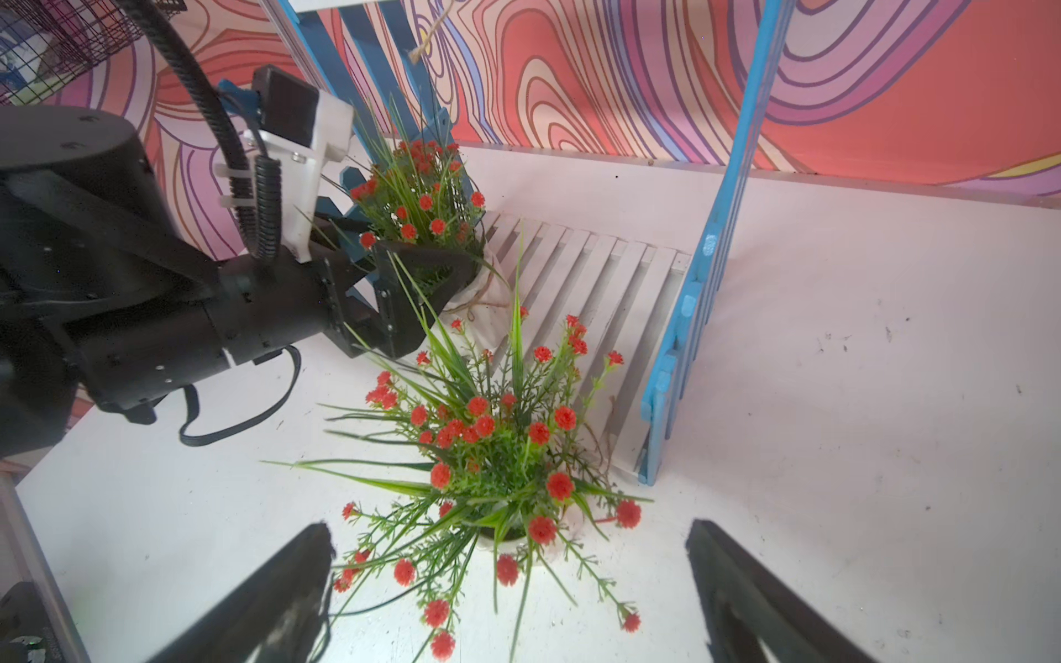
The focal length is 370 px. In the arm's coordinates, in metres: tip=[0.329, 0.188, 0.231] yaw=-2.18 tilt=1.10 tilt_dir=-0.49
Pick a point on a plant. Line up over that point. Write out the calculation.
Plant: pixel (488, 415)
Going straight down, the gripper lands at: (586, 594)
Error right in the picture ≈ -0.027 m
Error up in the picture ≈ 0.058 m
Picture right, in the arm's axes = (cos(yaw), sin(yaw)) = (cos(-2.18), sin(-2.18)) = (-0.572, -0.820)
Picture up, in the arm's axes = (-sin(yaw), cos(yaw)) = (0.820, -0.572)
Move = error right × picture right + error up × picture up = -0.027 × (-0.572, -0.820) + 0.058 × (0.820, -0.572) = (0.063, -0.011) m
New position = tip + move = (0.329, 0.188) + (0.063, -0.011) = (0.392, 0.177) m
Length of the move = √(0.063² + (-0.011)²) = 0.064 m
Lined up already (within 0.02 m)? 0.064 ≥ 0.02, so no
